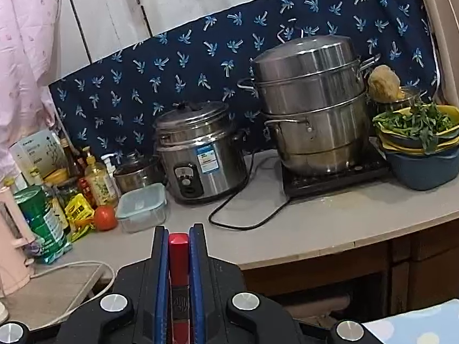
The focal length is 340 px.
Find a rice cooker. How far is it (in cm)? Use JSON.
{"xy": [197, 145], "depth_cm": 92.8}
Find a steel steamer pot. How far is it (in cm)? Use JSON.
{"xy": [308, 82], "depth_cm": 72.1}
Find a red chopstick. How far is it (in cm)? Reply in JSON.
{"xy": [179, 241], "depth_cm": 11.0}
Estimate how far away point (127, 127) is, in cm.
131.2
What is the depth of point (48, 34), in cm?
124.5
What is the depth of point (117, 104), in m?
1.276
